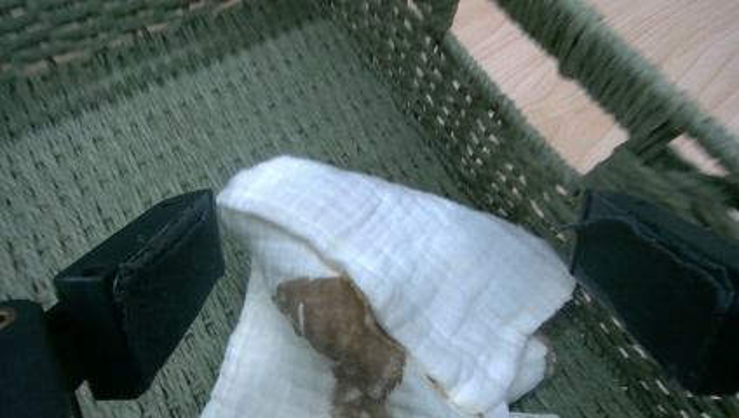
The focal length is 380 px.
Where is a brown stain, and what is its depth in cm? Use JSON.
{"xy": [344, 331], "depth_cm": 13.0}
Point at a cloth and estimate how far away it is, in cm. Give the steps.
Pixel: (393, 262)
Endpoints: (247, 286), (558, 309)
Size in pixels = sqrt((558 - 247)**2 + (309 - 286)**2) = 312 px
True size ~ 12.9 cm
Distance = focal length * true size / size in pixels = 380 * 12.9 / 312 = 15.7 cm
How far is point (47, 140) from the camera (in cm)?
20.8
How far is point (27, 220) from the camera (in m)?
0.189
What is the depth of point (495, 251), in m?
0.160
